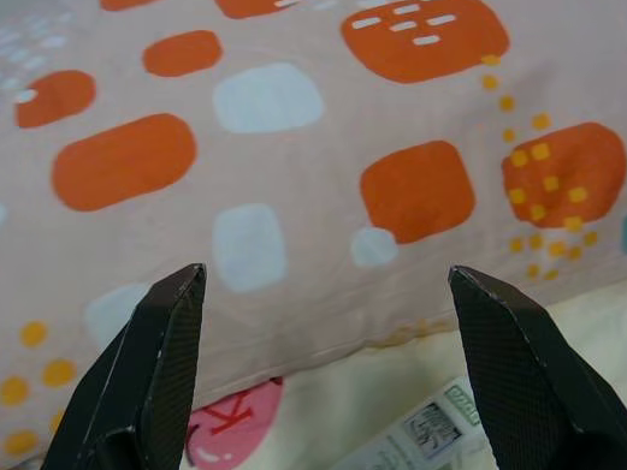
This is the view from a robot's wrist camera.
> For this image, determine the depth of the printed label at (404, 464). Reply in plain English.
Depth: 0.256 metres.
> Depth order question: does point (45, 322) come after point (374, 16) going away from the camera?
No.
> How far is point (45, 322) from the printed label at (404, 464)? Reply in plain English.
My estimate is 0.195 metres.
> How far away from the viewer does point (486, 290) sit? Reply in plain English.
0.098 metres or so.
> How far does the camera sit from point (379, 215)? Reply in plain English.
0.255 metres, roughly.
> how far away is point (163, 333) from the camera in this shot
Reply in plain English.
Roughly 0.079 metres.
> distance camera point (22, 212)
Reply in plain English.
0.241 metres from the camera.
